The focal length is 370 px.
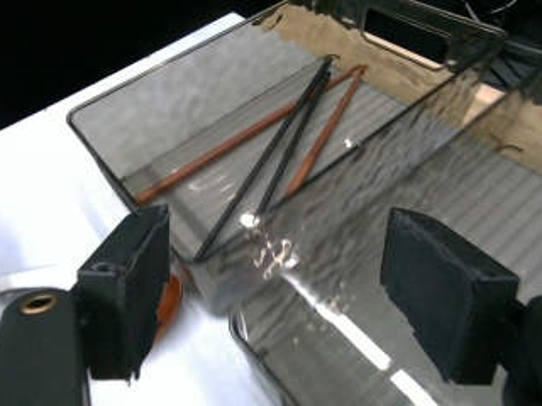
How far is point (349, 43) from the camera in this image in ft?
1.168

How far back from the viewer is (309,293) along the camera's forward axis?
201 millimetres

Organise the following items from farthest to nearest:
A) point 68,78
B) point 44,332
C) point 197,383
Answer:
point 68,78 → point 197,383 → point 44,332

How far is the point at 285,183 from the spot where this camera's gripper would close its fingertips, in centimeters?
17.1

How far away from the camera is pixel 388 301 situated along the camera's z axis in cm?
22.6

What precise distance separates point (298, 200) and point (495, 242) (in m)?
0.143

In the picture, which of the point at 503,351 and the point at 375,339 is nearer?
the point at 503,351

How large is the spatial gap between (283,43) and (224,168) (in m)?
0.134

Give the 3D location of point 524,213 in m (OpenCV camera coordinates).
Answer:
(0.167, 0.007, 0.258)

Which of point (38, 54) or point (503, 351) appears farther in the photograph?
point (38, 54)

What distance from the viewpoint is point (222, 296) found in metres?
0.201

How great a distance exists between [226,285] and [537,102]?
0.795 ft

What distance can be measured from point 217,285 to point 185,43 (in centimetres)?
33.4

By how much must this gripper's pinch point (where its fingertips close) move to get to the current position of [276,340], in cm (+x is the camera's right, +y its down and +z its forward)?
(0.4, 7.1, 9.8)

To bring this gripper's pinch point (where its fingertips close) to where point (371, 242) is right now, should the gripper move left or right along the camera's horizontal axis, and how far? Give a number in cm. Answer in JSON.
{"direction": "right", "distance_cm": 6.0}

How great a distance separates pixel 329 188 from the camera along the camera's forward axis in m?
0.205

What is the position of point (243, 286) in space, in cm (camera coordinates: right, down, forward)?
(-1.6, 4.8, 21.0)

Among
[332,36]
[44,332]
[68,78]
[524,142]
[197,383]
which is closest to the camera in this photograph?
[44,332]

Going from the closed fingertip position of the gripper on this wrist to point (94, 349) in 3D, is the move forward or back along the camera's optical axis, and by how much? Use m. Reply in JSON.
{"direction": "back", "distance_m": 0.046}

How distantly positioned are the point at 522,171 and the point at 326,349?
19.5 cm

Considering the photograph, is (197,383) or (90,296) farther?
(197,383)

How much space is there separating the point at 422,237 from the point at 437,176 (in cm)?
16.3

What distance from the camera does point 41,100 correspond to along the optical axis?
1.779 ft

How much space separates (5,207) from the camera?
0.286 metres

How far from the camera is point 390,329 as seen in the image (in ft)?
0.710

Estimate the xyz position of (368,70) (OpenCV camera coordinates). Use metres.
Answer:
(0.090, -0.124, 0.352)

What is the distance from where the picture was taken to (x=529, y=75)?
230 millimetres
